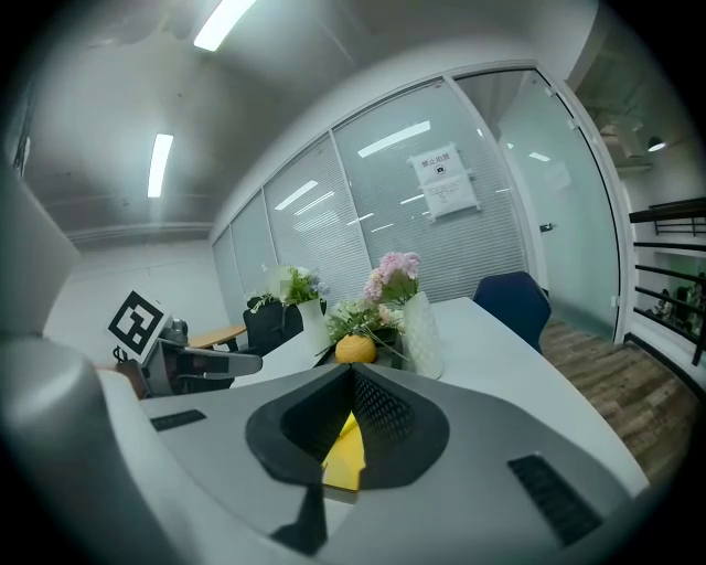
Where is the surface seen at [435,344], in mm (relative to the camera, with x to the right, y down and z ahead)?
(174, 134, 322)

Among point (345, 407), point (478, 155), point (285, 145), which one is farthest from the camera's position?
point (285, 145)

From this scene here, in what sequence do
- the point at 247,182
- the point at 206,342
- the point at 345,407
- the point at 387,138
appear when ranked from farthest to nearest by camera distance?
the point at 247,182 > the point at 206,342 > the point at 387,138 > the point at 345,407

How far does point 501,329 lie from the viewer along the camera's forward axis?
40.2cm

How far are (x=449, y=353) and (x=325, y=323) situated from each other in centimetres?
37.4

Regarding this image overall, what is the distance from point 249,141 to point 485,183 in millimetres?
2962

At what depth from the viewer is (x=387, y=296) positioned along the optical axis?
1.115ft

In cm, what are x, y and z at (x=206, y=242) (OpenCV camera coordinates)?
(-331.3, -90.1, 301.3)

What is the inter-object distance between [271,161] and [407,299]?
239.7cm

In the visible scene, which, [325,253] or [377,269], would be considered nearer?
[377,269]

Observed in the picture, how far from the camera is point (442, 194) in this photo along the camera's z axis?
0.959 meters

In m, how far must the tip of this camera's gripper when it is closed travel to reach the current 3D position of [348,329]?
0.393

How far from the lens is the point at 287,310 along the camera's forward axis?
147.1cm

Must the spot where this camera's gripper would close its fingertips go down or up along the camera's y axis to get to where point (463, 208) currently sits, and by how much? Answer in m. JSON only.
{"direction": "up", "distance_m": 0.533}

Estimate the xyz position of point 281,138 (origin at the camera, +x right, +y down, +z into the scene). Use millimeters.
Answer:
(-887, -1787, 1602)

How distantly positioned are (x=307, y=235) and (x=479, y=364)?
160.5cm

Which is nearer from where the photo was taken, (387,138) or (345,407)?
(345,407)

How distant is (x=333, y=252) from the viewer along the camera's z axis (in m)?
1.443

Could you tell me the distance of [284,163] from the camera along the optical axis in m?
1.583

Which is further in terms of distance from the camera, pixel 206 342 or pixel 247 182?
pixel 247 182

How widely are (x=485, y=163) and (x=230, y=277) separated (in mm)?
3753

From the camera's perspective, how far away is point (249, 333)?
5.631ft

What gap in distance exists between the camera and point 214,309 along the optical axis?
2897 millimetres

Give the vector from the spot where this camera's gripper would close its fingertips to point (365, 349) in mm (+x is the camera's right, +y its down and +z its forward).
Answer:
(35, 100, 256)

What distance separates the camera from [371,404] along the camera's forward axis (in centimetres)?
8.1

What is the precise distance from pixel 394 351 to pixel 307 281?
29.8 cm

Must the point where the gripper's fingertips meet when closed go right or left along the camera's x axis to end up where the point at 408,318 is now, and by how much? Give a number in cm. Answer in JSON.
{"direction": "right", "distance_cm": 12.3}
